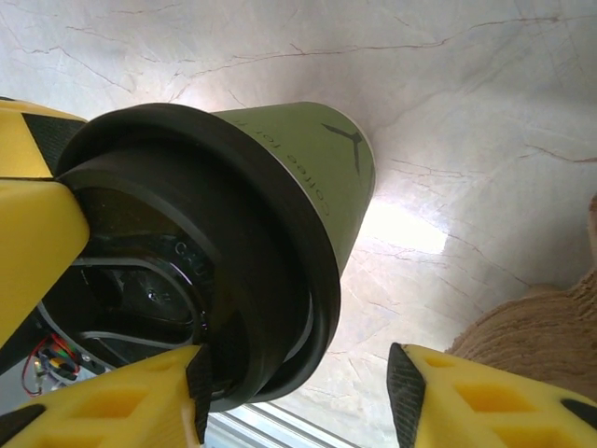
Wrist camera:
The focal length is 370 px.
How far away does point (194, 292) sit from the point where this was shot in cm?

About 8.0 centimeters from the camera.

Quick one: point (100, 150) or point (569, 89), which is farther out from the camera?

Point (569, 89) is farther.

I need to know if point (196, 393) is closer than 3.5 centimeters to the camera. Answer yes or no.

No.

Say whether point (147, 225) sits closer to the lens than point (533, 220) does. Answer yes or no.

Yes.

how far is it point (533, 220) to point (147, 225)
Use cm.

I'd say 15.5 centimeters.

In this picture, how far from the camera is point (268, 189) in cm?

I'd say 7.6 centimeters.

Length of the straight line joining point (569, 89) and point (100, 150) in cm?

roughly 15.8 centimeters

